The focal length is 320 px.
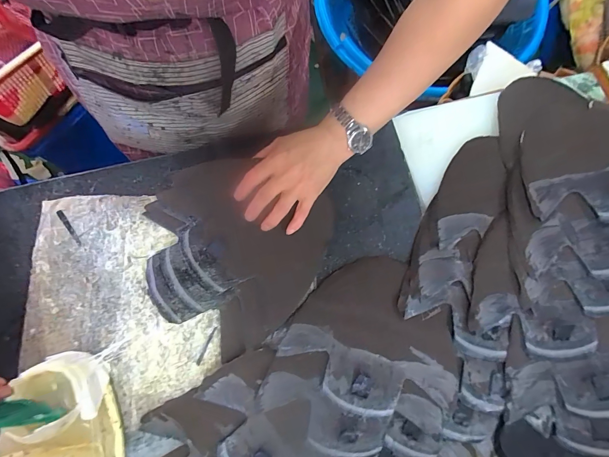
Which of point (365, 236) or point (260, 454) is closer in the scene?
point (260, 454)

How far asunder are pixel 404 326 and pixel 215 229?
0.829ft

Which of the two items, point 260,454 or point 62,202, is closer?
point 260,454

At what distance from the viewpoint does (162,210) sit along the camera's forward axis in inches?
16.05

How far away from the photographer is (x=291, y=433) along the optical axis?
1.140 feet

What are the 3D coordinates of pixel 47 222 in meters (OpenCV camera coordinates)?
(-0.326, -0.007, 0.404)

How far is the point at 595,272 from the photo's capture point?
39.8 centimetres

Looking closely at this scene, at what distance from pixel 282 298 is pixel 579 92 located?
56.3 centimetres

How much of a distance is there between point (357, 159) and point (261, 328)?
0.851 ft

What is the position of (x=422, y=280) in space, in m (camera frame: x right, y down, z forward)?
(0.144, 0.064, 0.399)

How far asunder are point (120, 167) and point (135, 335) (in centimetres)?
22.7

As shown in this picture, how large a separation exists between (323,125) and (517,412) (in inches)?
16.10

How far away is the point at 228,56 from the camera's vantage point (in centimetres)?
34.0

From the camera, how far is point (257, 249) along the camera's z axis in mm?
398

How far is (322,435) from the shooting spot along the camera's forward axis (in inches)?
13.86

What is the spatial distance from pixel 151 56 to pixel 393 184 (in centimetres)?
32.1

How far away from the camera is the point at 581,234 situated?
16.07 inches

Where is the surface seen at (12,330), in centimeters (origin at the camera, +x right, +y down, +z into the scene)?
(-34.2, 12.0, 37.0)

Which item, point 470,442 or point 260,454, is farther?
point 470,442

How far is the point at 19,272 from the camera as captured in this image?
39.1 centimetres

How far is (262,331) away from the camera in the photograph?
14.59 inches
